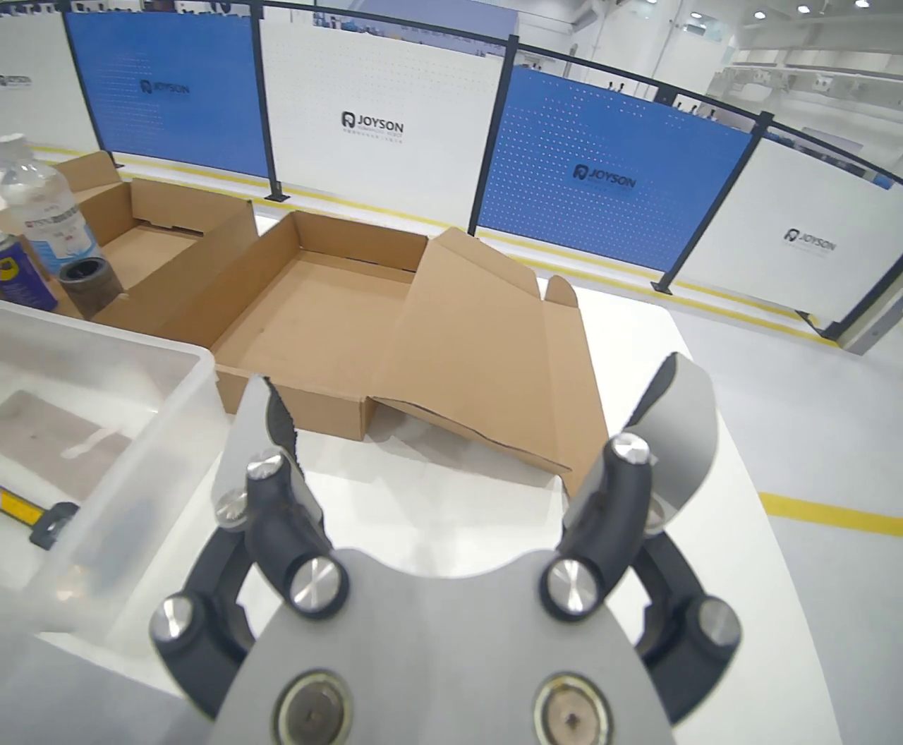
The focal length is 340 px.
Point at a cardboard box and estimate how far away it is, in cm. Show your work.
Position in the image: (353, 317)
Edges: (206, 287), (595, 381)
Size in the image = √((595 − 206)² + (381 − 287)²) = 400 px
Physical size ≈ 48.0 cm
Distance from the camera = focal length × physical size ÷ size in the image = 340 × 48.0 ÷ 400 = 40.8 cm
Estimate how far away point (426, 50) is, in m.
1.797
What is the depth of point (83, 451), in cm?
27.5
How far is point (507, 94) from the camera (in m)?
1.875
